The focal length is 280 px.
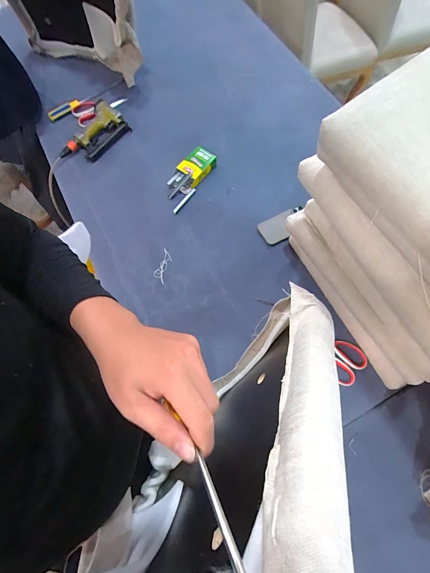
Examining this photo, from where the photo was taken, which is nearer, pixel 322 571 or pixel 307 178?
pixel 322 571

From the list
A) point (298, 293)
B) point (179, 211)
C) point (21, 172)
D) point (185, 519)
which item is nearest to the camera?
point (185, 519)

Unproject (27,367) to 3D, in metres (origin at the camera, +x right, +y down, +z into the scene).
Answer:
(-0.186, 0.080, 0.273)

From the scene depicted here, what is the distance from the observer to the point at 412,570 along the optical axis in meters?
0.54

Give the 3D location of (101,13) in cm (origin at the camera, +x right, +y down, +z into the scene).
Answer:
(-37.1, -89.7, 90.7)

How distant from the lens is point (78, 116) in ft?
3.22

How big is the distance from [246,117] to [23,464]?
1.17 m

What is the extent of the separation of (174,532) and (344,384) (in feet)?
1.60

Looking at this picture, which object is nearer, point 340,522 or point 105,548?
point 340,522

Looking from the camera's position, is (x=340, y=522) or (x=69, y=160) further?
(x=69, y=160)

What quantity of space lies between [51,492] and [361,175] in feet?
1.78

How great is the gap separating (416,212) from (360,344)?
0.45 meters

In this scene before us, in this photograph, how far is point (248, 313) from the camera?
0.72 meters

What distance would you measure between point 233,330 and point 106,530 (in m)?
0.43

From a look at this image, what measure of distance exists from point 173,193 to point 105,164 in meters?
0.27

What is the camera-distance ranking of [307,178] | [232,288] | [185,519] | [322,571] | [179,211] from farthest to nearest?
[179,211] > [232,288] > [307,178] > [185,519] > [322,571]

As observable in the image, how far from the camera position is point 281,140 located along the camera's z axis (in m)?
0.99

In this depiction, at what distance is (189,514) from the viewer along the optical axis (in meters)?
0.38

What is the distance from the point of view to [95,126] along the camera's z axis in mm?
941

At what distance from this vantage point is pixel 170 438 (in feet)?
0.74

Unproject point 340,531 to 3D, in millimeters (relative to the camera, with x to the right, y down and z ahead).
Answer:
(86, 169, 191)

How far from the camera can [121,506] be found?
43.8 centimetres

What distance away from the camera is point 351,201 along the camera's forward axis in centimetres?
46.1
